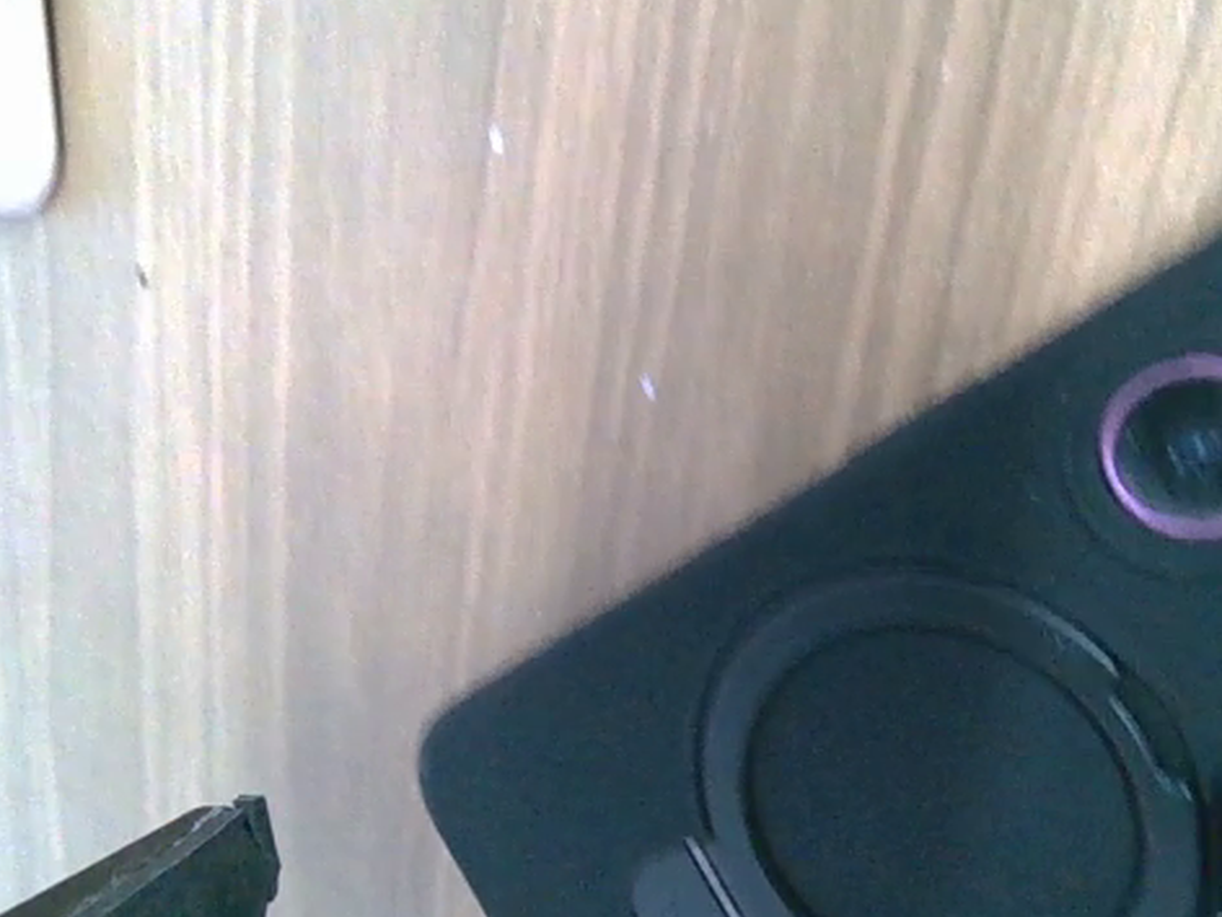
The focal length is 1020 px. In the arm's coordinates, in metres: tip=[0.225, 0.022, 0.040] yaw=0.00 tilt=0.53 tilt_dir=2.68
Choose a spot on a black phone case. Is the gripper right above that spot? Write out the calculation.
Black phone case: pixel (863, 817)
Where the gripper would land: (836, 762)
Error right in the image ≈ 0.003 m
Error up in the image ≈ -0.006 m
Image right, in the arm's axes = (cos(yaw), sin(yaw)) = (cos(0.00), sin(0.00)) = (1.000, 0.000)
Image up, in the arm's axes = (-sin(yaw), cos(yaw)) = (0.000, 1.000)
Move = error right × image right + error up × image up = 0.003 × (1.000, 0.000) + (-0.006) × (0.000, 1.000) = (0.003, -0.006) m
New position = tip + move = (0.225, 0.022) + (0.003, -0.006) = (0.228, 0.016) m
Length of the move = √(0.003² + (-0.006)²) = 0.007 m
Lined up (within 0.02 m)? 0.007 < 0.02, so yes
